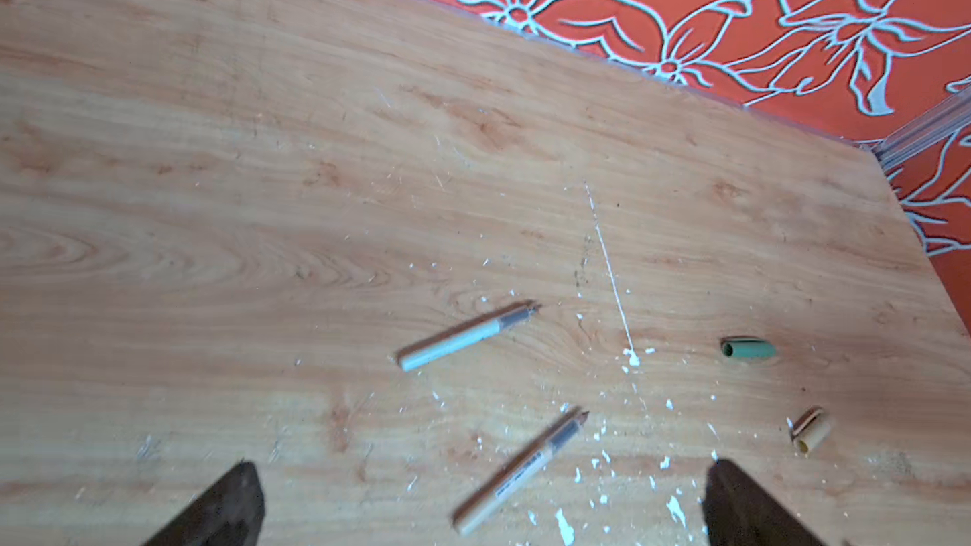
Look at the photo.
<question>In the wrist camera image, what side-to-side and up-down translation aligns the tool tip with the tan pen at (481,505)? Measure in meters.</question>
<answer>0.002 m right / 0.194 m down.</answer>
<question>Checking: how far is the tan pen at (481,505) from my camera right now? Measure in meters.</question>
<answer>0.292 m.</answer>
